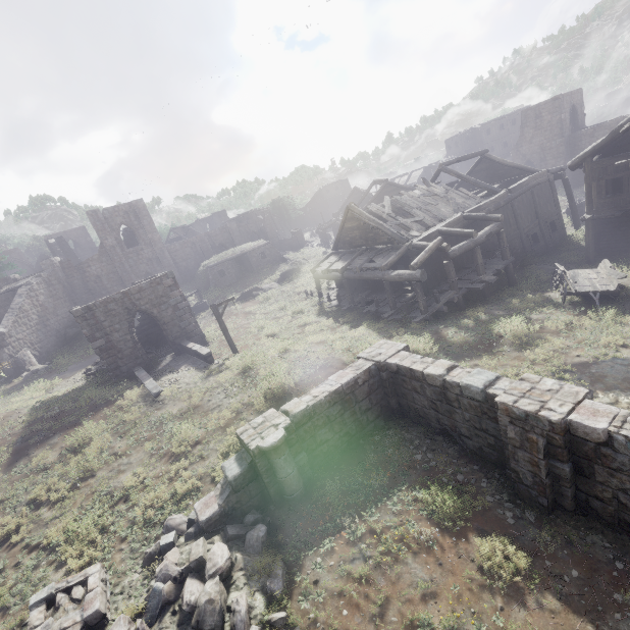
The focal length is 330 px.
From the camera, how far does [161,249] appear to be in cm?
3975

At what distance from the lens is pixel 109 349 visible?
64.3 ft

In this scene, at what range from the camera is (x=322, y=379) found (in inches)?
558

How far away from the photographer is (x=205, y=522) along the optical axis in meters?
8.17

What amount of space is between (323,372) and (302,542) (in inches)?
292

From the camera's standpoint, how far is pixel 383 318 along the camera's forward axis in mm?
20205

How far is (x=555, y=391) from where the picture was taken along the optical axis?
692 cm

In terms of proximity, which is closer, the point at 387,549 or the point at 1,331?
the point at 387,549

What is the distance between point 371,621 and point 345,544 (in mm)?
1562

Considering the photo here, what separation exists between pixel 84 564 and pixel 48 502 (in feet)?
14.7

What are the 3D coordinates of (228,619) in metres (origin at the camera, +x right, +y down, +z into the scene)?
(-1.69, 5.96, 6.41)

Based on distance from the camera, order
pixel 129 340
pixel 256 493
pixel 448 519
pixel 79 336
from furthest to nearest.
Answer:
pixel 79 336 > pixel 129 340 > pixel 256 493 > pixel 448 519

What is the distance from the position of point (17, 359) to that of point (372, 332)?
2882 cm

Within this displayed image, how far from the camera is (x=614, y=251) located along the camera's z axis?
67.8ft

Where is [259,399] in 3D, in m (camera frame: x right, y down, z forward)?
(-2.35, 3.54, 13.77)

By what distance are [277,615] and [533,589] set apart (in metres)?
4.74

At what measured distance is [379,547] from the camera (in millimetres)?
7138

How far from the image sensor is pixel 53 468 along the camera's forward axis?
42.8ft

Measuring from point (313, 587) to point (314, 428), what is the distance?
3731 millimetres

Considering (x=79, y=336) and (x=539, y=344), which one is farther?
(x=79, y=336)

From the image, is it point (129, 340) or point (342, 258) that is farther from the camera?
point (342, 258)

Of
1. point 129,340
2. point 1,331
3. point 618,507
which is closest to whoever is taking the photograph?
point 618,507

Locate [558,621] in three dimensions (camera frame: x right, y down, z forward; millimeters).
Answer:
(4019, 5065, 5413)
